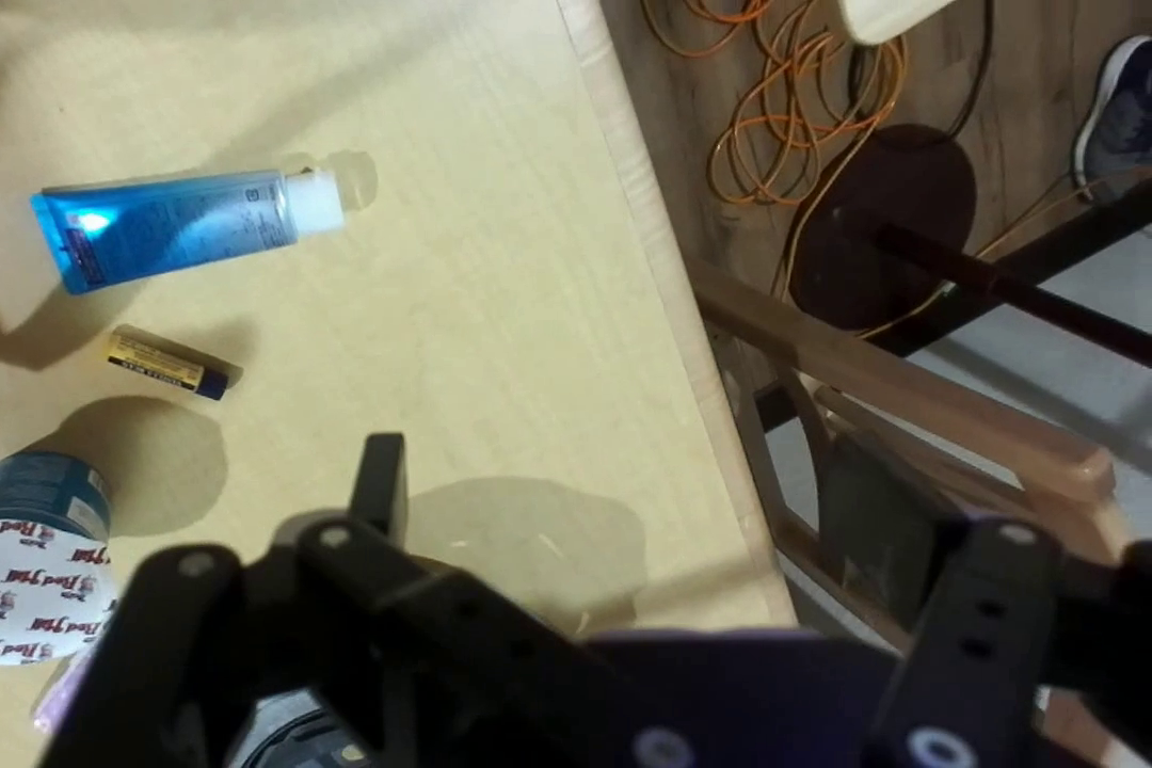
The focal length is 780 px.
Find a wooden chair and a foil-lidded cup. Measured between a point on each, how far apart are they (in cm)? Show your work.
Wooden chair: at (907, 373), depth ≈ 66.8 cm
Foil-lidded cup: at (11, 592), depth ≈ 39.1 cm
Gap across the image ≈ 61.1 cm
Depth gap = 66.8 - 39.1 = 27.7 cm
Distance = √(gap across the image² + depth gap²) = √(61.1² + 27.7²) = 67.1 cm
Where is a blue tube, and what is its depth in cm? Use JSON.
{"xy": [160, 229], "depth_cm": 39.1}
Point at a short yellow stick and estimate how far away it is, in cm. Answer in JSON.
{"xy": [155, 363], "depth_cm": 42.7}
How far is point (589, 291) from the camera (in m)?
0.487
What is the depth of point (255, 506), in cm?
50.2
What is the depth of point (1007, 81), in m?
1.346
